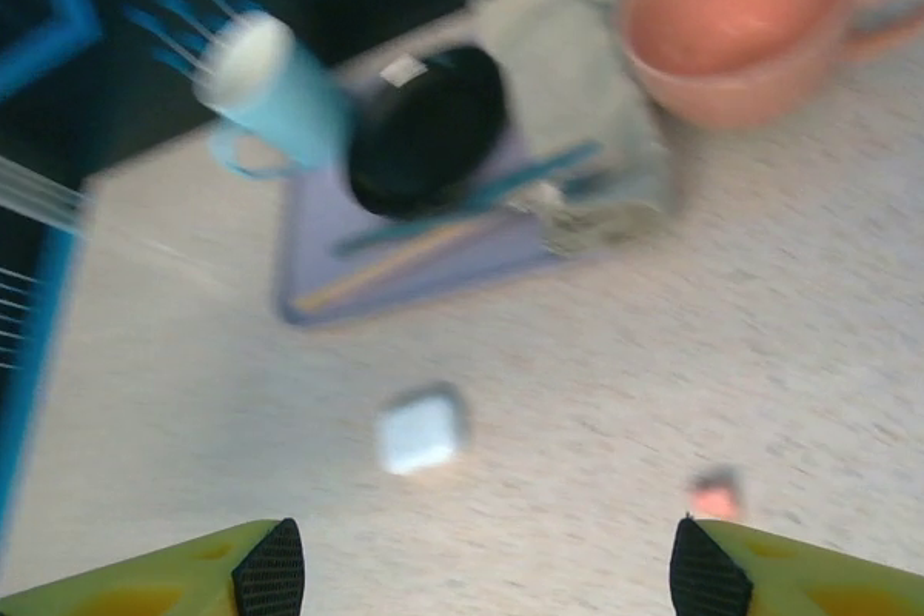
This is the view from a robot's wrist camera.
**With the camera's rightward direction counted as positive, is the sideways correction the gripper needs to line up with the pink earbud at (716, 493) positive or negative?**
Positive

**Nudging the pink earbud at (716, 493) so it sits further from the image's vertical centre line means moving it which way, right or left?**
Right

